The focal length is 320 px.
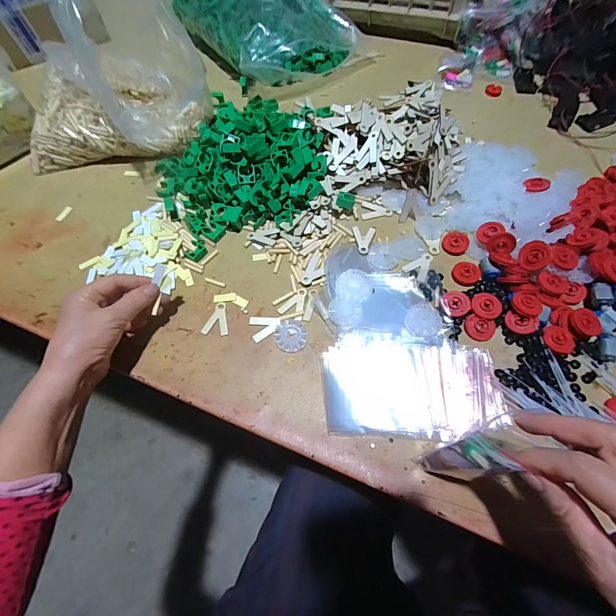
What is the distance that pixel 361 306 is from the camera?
38.5 cm

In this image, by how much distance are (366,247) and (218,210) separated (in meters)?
0.217

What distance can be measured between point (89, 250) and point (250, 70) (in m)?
0.388

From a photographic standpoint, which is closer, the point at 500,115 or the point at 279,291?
the point at 279,291

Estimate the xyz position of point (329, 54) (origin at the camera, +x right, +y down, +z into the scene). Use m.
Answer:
(0.042, -0.484, 0.618)

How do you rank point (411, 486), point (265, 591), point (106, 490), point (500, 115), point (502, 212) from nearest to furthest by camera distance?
point (411, 486)
point (265, 591)
point (502, 212)
point (500, 115)
point (106, 490)

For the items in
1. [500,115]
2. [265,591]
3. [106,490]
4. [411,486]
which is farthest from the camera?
[106,490]

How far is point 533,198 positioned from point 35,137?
0.721m

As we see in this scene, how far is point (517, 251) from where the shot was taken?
0.406 meters

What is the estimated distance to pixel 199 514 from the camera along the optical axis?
897 millimetres

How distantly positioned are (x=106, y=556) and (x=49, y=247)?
86.9 cm

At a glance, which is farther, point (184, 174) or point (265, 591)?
point (184, 174)

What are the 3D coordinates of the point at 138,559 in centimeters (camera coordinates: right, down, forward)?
(-44.7, 66.3, 85.3)

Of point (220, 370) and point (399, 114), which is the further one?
point (399, 114)

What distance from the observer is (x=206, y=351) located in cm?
37.2

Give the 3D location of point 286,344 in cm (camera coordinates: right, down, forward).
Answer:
(-2.4, 4.1, 36.8)

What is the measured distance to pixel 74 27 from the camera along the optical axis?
0.386 metres

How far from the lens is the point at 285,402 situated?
34.1cm

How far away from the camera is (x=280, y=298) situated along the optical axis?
400 millimetres

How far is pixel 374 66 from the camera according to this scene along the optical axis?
2.099 ft

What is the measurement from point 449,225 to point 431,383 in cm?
22.6

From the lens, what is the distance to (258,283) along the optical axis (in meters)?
0.413

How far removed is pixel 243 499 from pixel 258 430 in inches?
29.60
